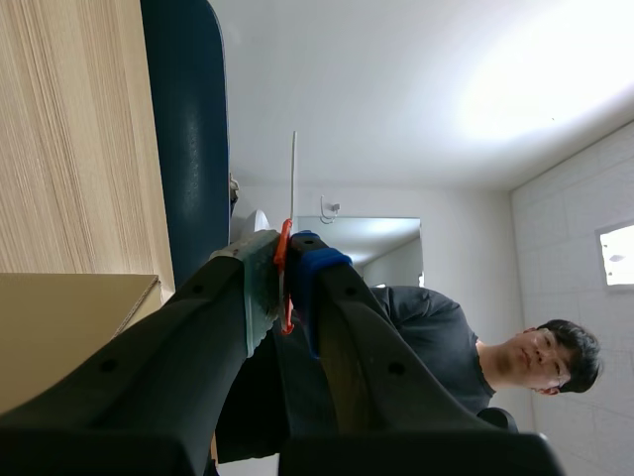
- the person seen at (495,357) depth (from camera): 40.1 inches
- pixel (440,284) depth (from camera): 108.2 inches
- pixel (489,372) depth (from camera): 40.2 inches
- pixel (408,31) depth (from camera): 52.6 inches
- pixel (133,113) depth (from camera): 16.5 inches
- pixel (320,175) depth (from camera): 105.2 inches
